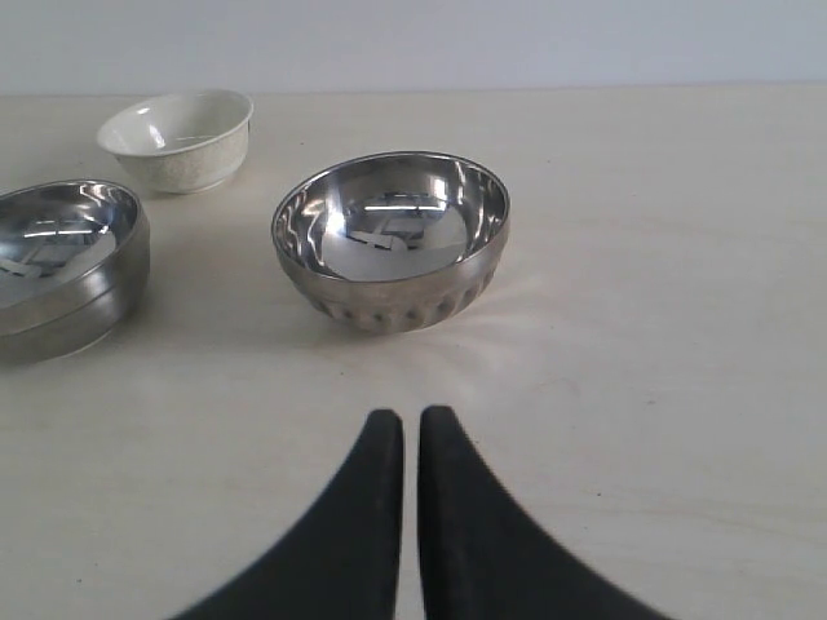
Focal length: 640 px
what's the forward distance to the small white bowl near (202, 145) from the fingertips along the tool axis
Options: 39.7 centimetres | 3.9 centimetres | 8.5 centimetres | 18.4 centimetres
-> 39.7 centimetres
How far off are the gripper fingertips from the smooth steel bowl near (389, 239)?
Options: 83.6 centimetres | 47.4 centimetres | 26.9 centimetres | 147.4 centimetres
-> 26.9 centimetres
Distance and direction, both horizontal and vertical, from the gripper's aim to the small white bowl near (202, 145)?
Options: 15.5 centimetres left, then 0.0 centimetres up | 15.5 centimetres right, then 0.0 centimetres up
-> 15.5 centimetres left, then 0.0 centimetres up
